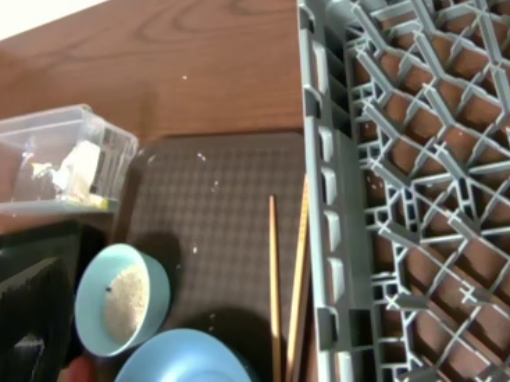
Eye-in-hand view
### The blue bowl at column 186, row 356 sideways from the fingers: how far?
left by 12.8 cm

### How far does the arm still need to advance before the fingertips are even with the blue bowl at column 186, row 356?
25.7 cm

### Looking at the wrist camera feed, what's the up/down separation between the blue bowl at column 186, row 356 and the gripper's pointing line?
down by 34.1 cm

